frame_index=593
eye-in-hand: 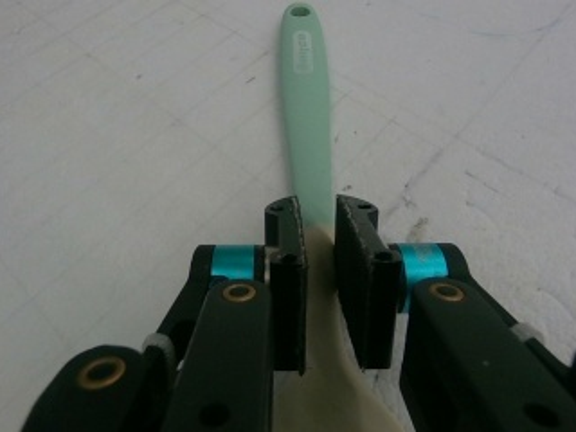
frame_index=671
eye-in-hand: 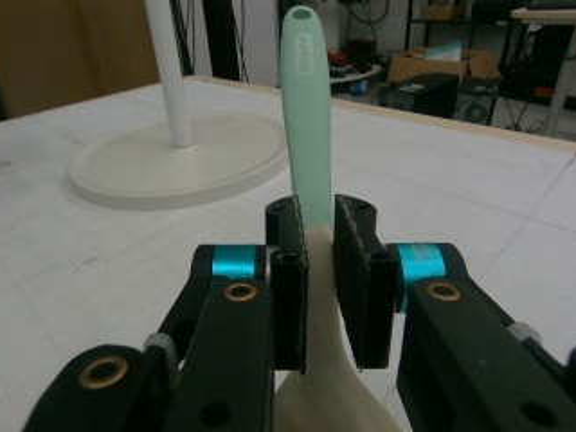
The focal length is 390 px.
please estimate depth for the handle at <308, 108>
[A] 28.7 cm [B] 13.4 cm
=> [B] 13.4 cm
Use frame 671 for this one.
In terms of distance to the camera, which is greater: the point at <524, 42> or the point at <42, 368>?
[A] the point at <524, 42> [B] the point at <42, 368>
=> [A] the point at <524, 42>
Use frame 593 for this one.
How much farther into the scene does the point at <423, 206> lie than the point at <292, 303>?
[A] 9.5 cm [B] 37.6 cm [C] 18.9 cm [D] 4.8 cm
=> [D] 4.8 cm
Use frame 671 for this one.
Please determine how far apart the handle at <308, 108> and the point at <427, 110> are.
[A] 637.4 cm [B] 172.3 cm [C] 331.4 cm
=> [B] 172.3 cm
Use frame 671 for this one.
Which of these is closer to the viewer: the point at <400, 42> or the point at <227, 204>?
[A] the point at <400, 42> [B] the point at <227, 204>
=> [B] the point at <227, 204>
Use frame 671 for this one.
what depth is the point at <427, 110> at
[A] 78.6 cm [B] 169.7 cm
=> [B] 169.7 cm
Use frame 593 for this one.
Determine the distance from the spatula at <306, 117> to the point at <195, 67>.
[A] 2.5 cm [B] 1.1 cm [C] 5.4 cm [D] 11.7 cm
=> [C] 5.4 cm
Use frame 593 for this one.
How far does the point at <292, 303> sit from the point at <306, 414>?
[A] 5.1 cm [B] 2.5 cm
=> [B] 2.5 cm
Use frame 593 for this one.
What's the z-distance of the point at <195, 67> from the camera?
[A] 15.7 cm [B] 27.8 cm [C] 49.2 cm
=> [A] 15.7 cm
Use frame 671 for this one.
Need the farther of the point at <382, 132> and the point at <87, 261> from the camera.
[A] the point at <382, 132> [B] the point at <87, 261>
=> [A] the point at <382, 132>
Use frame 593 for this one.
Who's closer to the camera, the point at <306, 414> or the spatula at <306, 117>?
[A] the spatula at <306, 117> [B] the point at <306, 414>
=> [B] the point at <306, 414>
